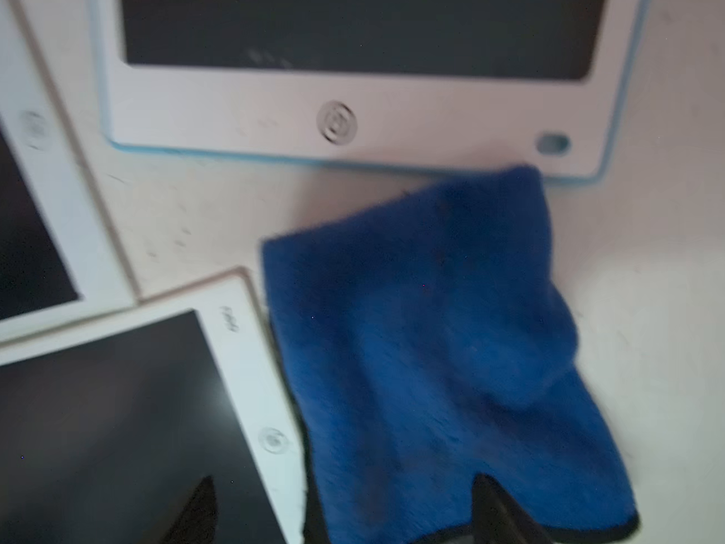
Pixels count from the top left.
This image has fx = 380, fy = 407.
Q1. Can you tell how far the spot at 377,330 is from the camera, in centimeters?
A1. 13.7 cm, roughly.

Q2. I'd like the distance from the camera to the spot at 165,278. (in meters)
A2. Roughly 0.174 m.

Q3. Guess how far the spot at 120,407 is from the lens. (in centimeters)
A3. Looks like 19.7 cm.

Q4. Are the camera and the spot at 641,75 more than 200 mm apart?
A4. No

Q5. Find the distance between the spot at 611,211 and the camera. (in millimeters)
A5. Close to 141 mm.

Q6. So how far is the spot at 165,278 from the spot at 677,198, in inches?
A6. Close to 8.3 in.

